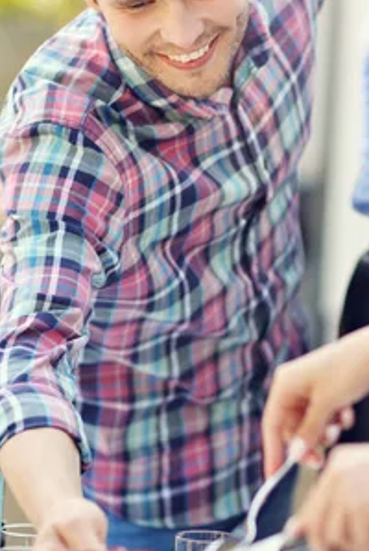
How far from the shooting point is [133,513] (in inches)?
104

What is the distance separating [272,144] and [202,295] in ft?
0.85

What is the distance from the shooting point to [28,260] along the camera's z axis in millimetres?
2044

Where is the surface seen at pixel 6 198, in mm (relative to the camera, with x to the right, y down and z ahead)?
(-230, -100, 2160)

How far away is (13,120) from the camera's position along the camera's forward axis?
2219mm

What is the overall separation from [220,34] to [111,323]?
1.57 ft

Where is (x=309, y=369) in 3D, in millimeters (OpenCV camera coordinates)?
(121, 91, 1618)

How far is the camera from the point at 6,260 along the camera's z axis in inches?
82.9

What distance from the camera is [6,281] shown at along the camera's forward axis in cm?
208

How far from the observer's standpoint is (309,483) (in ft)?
22.0

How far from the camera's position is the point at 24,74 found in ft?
7.43

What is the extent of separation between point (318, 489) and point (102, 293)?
3.50 feet

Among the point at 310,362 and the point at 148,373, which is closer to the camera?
the point at 310,362

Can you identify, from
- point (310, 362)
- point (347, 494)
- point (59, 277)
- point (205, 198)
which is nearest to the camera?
point (347, 494)

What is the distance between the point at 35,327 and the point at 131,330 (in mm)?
498

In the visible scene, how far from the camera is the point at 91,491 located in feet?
8.68

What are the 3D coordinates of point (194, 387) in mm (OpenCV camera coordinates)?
(16, 172, 2554)

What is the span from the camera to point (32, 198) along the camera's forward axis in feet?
6.91

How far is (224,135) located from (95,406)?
1.56 feet

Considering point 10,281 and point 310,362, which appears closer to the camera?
point 310,362

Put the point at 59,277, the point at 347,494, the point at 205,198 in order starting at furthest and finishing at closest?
1. the point at 205,198
2. the point at 59,277
3. the point at 347,494

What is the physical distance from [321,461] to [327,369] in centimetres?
13

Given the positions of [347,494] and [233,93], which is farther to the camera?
[233,93]
